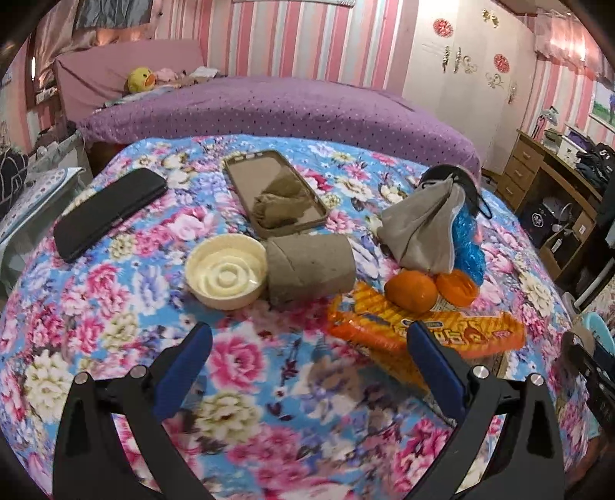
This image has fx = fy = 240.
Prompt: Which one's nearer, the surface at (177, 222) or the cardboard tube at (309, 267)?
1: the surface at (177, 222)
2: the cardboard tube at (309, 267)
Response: 2

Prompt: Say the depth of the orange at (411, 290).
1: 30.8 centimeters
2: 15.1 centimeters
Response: 2

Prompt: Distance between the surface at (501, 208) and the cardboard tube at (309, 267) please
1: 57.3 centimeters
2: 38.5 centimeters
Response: 2

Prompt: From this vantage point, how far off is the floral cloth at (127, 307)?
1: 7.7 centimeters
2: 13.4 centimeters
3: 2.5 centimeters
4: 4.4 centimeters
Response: 2

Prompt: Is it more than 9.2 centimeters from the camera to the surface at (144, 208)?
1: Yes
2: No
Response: 1

